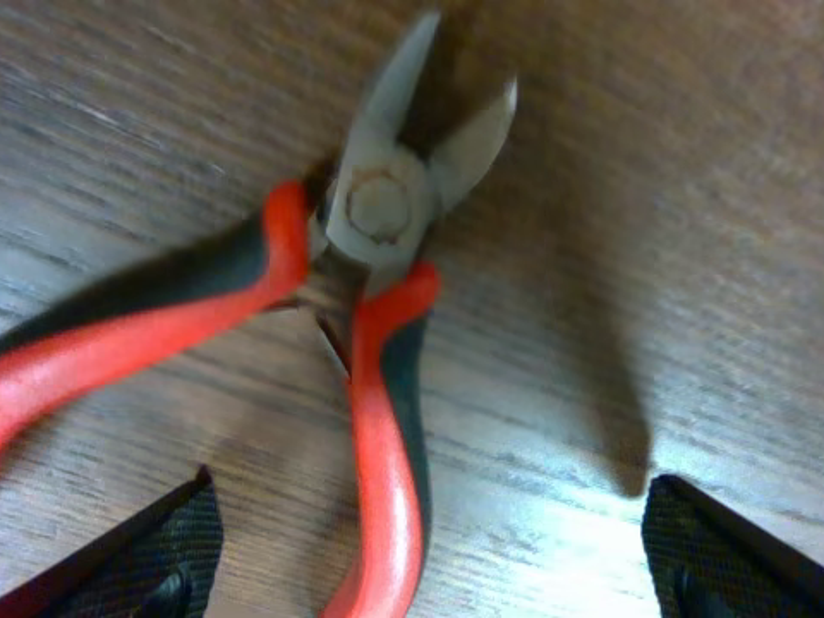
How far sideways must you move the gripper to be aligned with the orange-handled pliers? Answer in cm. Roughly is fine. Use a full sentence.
With respect to the gripper tips, the lateral displacement of the orange-handled pliers is 3 cm left.

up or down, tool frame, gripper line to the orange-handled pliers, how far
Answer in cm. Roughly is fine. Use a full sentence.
To line the gripper up with the orange-handled pliers in its own frame, it must move 4 cm up.

